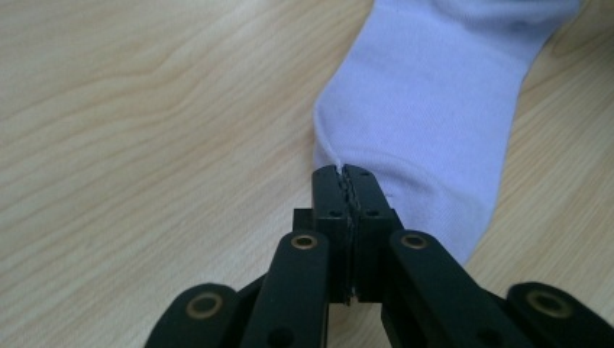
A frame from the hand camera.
farther from viewpoint the surface at [575, 234] vs the surface at [438, 51]: surface at [438, 51]
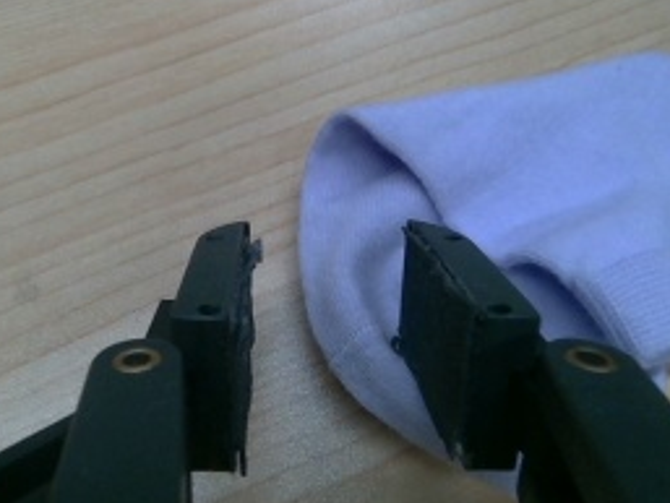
farther from viewpoint the surface at [324, 277] vs the surface at [501, 126]: surface at [501, 126]
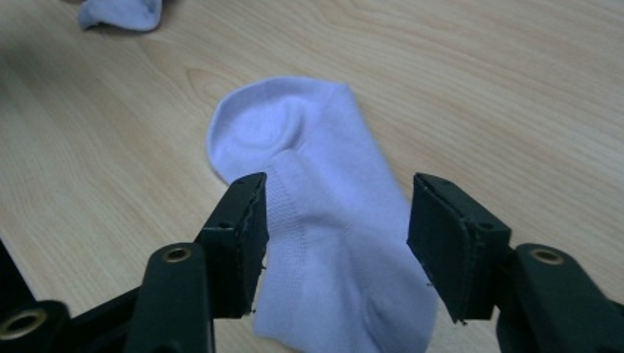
farther from viewpoint the surface at [240, 324] vs the surface at [177, 86]: surface at [177, 86]
